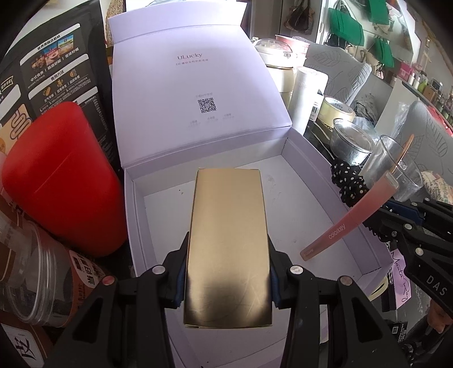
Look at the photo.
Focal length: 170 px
From this vantage point, how far off is the open lilac gift box near 320,158 in m? Reply in plain English.
The camera depth at the open lilac gift box near 320,158 is 0.189 m.

From this vantage point, how far off is the gold rectangular box near 228,243 in m? Reply in plain English.
The camera depth at the gold rectangular box near 228,243 is 0.091 m.

From this vantage point, how far off is the pink colorkey box near 337,229 in m? Reply in plain English.
The camera depth at the pink colorkey box near 337,229 is 0.111 m.

What's the grasp width for the gold rectangular box near 228,243 in m? Reply in plain English.
The gold rectangular box near 228,243 is approximately 0.044 m in width.

